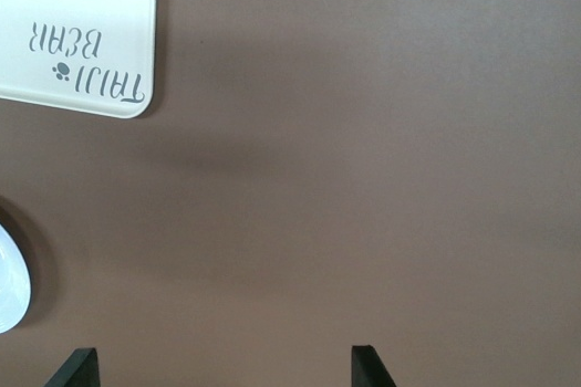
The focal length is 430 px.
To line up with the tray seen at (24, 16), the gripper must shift left.
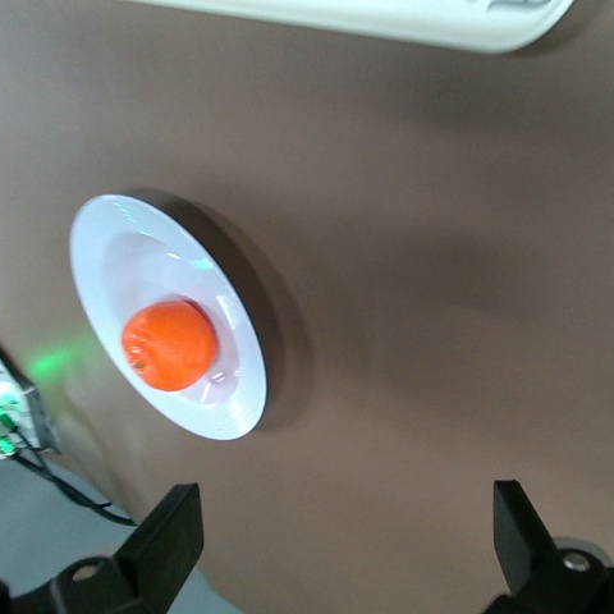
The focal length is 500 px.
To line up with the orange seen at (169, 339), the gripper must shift left.
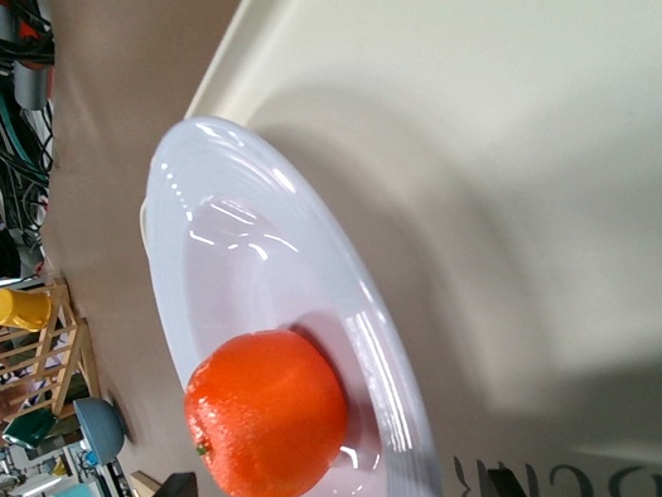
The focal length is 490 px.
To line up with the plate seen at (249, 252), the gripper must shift left.
